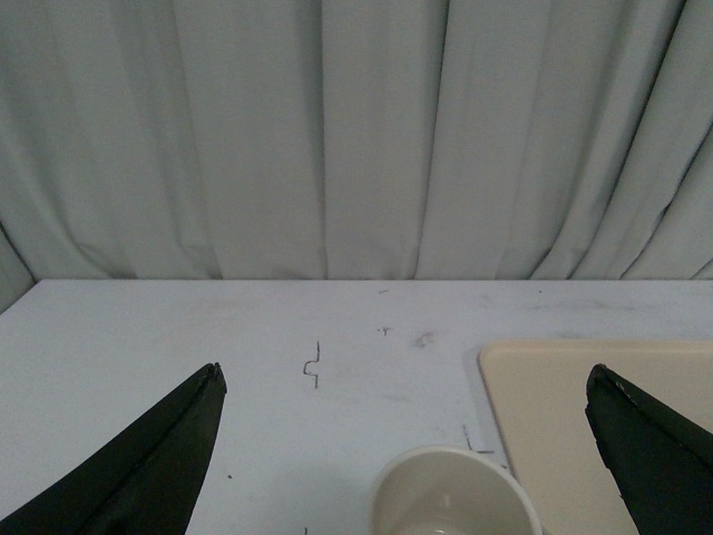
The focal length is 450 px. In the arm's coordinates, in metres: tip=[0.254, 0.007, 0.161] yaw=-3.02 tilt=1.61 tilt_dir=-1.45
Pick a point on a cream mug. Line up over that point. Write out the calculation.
Cream mug: pixel (451, 495)
Going straight down, the gripper lands: below the picture
Offset right in the picture ~ 0.063 m
Offset up in the picture ~ 0.117 m
Picture right, in the arm's axes = (cos(yaw), sin(yaw)) = (cos(-3.02), sin(-3.02)) = (-0.993, -0.121)
Picture up, in the arm's axes = (-sin(yaw), cos(yaw)) = (0.121, -0.993)
Move = offset right * picture right + offset up * picture up = 0.063 * (-0.993, -0.121) + 0.117 * (0.121, -0.993) = (-0.048, -0.124) m
Target = tip + move = (0.254, 0.007) + (-0.048, -0.124) = (0.206, -0.117) m
Length of the move = sqrt((-0.048)**2 + (-0.124)**2) = 0.133 m
Lined up already (within 0.02 m)? 0.133 >= 0.02, so no
